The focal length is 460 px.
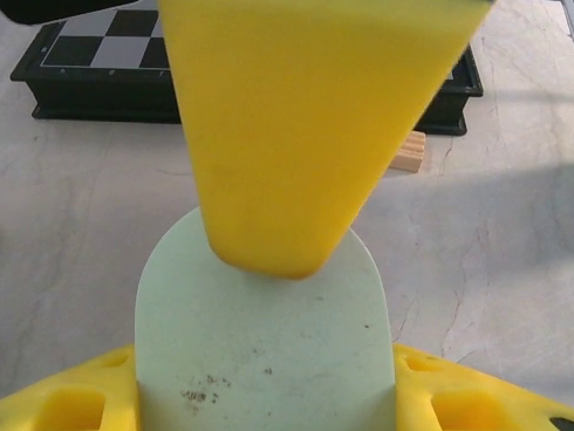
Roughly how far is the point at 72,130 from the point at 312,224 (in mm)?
365

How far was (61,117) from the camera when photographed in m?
0.372

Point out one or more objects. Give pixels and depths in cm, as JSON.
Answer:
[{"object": "pale green charging case", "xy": [255, 349], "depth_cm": 6.7}]

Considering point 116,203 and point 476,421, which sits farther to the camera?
point 116,203

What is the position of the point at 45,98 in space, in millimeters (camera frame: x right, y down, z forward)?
(-197, -95, 361)

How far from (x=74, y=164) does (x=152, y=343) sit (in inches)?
12.51

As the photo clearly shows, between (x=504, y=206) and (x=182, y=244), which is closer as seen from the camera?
(x=182, y=244)

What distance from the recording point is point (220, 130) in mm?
51

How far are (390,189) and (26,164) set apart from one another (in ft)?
0.911

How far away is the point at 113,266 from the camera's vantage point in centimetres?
29.7

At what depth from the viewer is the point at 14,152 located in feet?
1.158

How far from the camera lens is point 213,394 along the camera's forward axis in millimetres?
67

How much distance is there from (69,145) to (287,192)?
13.89 inches

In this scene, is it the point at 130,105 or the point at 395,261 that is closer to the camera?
the point at 395,261

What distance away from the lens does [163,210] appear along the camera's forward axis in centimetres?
32.2

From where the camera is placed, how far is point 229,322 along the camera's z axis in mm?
68

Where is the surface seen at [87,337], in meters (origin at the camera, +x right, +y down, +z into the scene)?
(-0.119, 0.073, 0.270)

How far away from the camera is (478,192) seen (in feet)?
1.090
